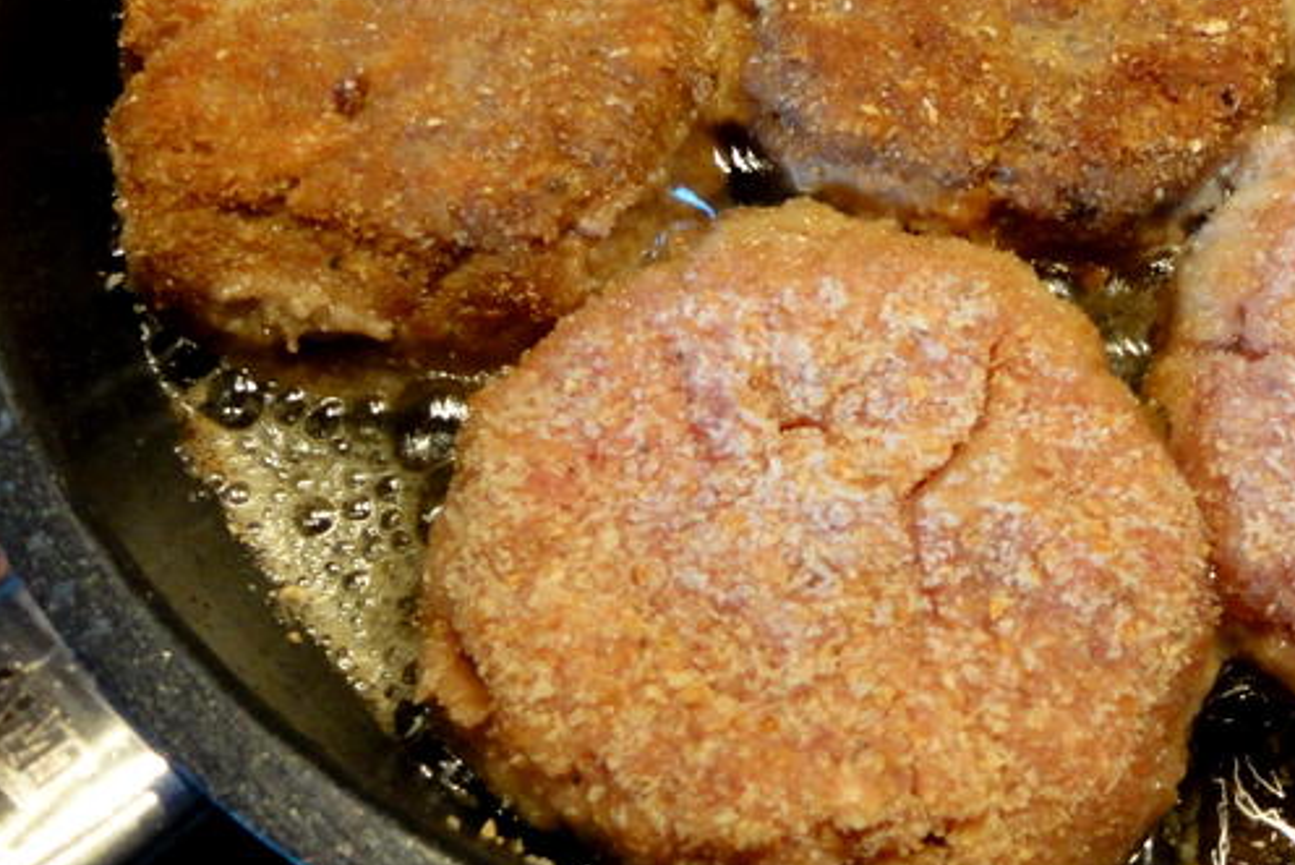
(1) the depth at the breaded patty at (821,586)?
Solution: 283 mm
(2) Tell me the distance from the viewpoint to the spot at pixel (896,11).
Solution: 327 mm
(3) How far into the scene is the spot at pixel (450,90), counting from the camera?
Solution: 321 mm
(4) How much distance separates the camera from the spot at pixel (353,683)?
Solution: 302 mm
